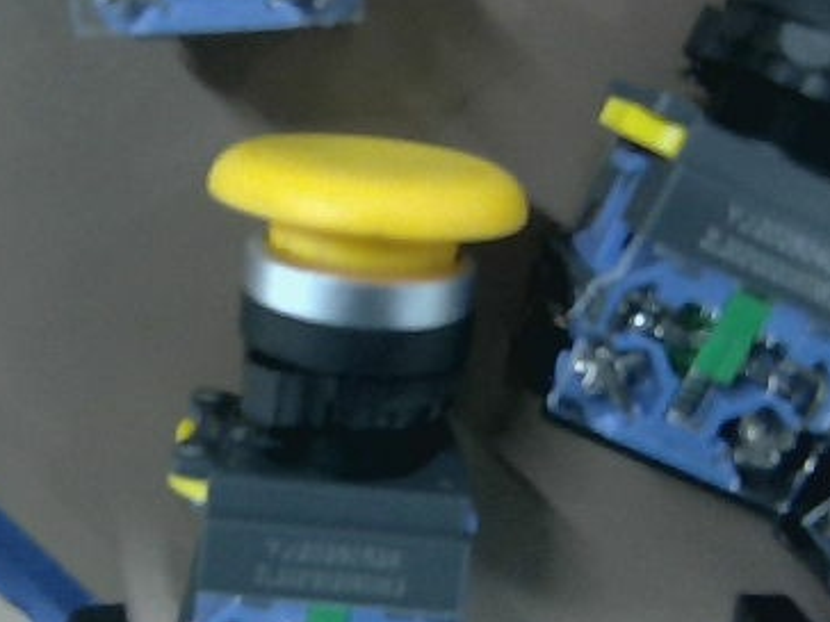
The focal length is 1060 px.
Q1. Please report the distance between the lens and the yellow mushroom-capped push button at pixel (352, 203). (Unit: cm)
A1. 11.5 centimetres

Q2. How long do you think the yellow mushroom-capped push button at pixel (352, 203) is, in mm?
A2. 36 millimetres

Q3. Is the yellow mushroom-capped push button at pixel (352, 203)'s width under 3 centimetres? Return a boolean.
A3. true

